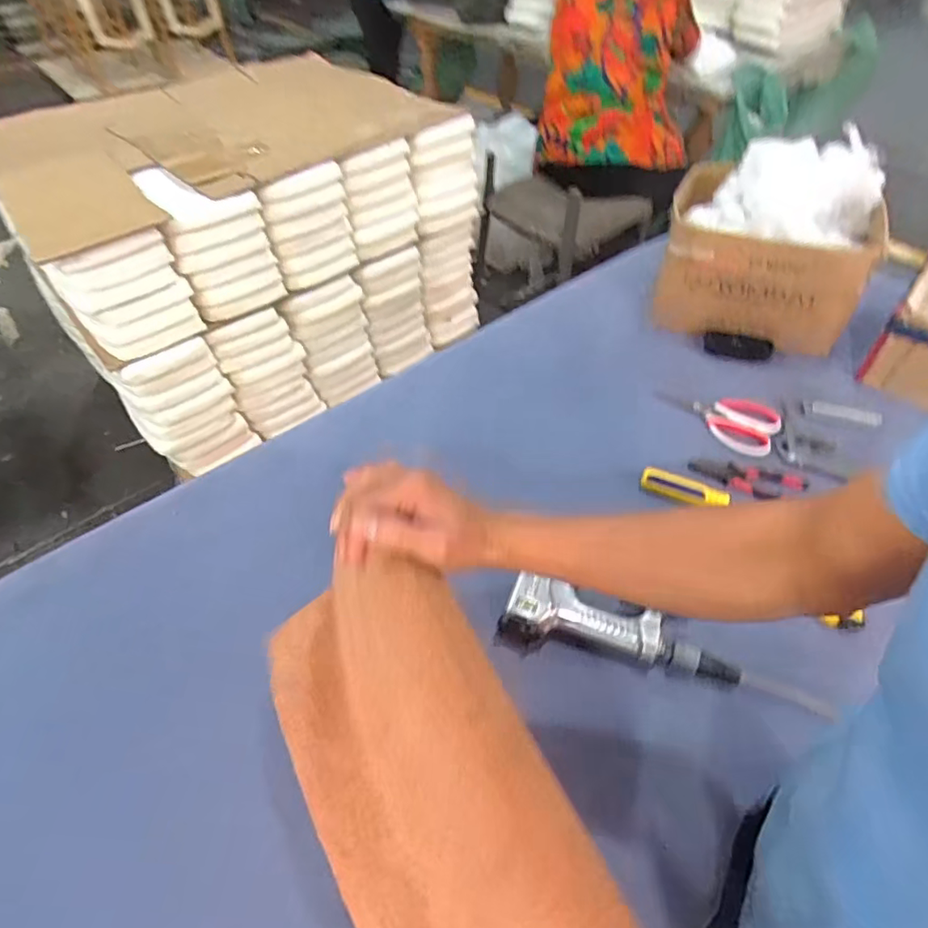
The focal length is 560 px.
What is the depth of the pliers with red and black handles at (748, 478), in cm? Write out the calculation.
Edge pixels: (687, 466), (806, 490)
True span across the line of sight ≈ 16.9 cm
Span in the image = √((806 - 687)² + (490 - 466)²) = 121 px
Distance = focal length × true span / span in the image = 560 × 16.9 / 121 = 78.2 cm
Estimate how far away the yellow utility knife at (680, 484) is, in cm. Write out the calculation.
Edge pixels: (640, 474), (729, 504)
True span across the line of sight ≈ 12.5 cm
Span in the image = √((729 - 640)² + (504 - 474)²) = 94 px
Distance = focal length × true span / span in the image = 560 × 12.5 / 94 = 74.5 cm
